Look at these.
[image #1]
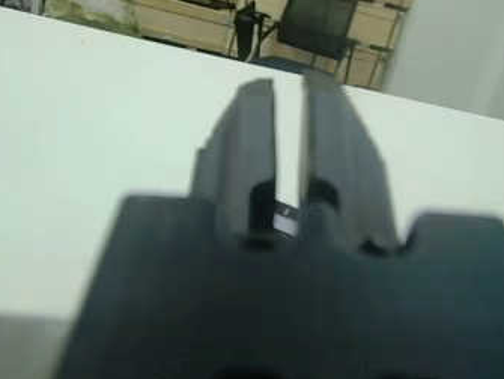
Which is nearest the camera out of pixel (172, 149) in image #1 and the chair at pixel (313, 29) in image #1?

pixel (172, 149) in image #1

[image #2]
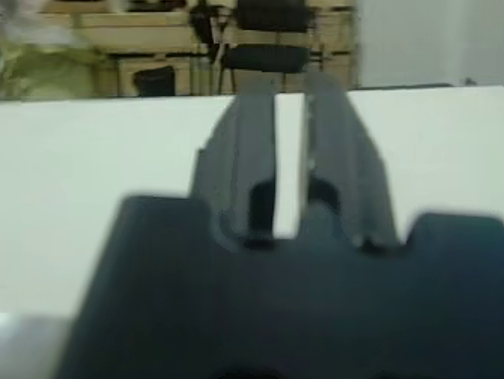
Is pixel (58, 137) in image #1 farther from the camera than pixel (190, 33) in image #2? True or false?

false

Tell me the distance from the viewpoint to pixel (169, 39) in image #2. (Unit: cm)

approx. 291.9 centimetres

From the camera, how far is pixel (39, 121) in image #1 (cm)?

approx. 34.8 centimetres

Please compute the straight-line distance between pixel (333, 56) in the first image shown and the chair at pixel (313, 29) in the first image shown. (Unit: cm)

approx. 23.1 centimetres

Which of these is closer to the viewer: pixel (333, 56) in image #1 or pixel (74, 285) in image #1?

pixel (74, 285) in image #1

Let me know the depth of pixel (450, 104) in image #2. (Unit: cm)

approx. 63.6 centimetres

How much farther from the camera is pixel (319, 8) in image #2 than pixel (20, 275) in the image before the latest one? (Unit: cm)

281.9 centimetres

